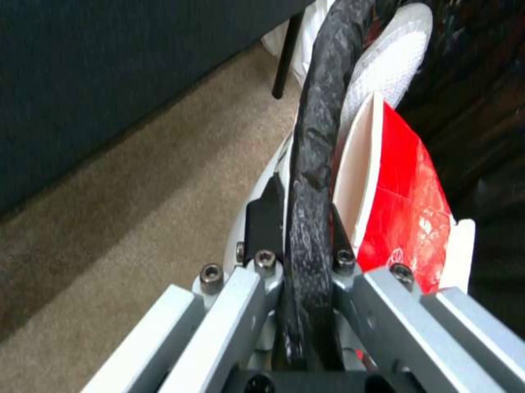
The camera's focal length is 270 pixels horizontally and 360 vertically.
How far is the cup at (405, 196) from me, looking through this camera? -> 6.8 in
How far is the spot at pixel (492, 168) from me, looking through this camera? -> 8.2 in
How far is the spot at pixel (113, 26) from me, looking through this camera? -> 8.2 in
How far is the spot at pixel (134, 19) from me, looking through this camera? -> 8.7 in
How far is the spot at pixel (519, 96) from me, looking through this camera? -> 7.1 in
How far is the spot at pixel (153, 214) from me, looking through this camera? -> 17.6 in
